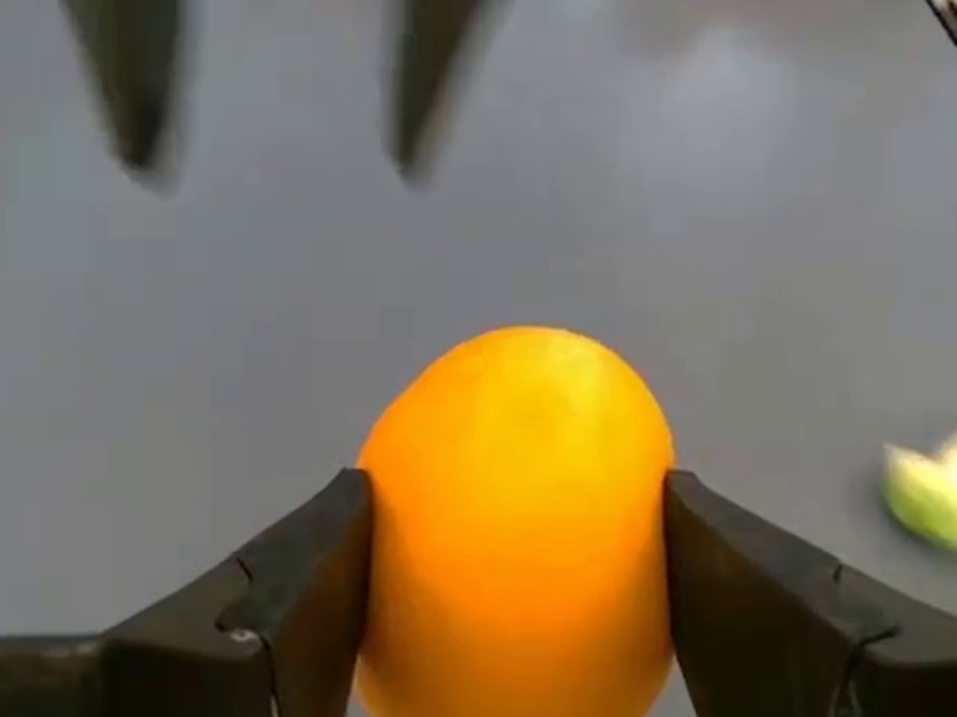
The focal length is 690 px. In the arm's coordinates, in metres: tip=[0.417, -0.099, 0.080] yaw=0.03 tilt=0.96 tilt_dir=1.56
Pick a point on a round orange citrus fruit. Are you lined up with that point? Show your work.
Round orange citrus fruit: pixel (516, 529)
Where the gripper would land, going straight down: (517, 509)
Offset right in the picture ~ -0.003 m
Offset up in the picture ~ -0.012 m
Picture right, in the arm's axes = (cos(yaw), sin(yaw)) = (cos(0.03), sin(0.03)) = (1.000, 0.030)
Picture up, in the arm's axes = (-sin(yaw), cos(yaw)) = (-0.030, 1.000)
Move = offset right * picture right + offset up * picture up = -0.003 * (1.000, 0.030) + (-0.012) * (-0.030, 1.000) = (-0.003, -0.012) m
New position = tip + move = (0.417, -0.099) + (-0.003, -0.012) = (0.414, -0.111) m
Length of the move = sqrt((-0.003)**2 + (-0.012)**2) = 0.012 m
Lined up (within 0.02 m)? 0.012 < 0.02, so yes
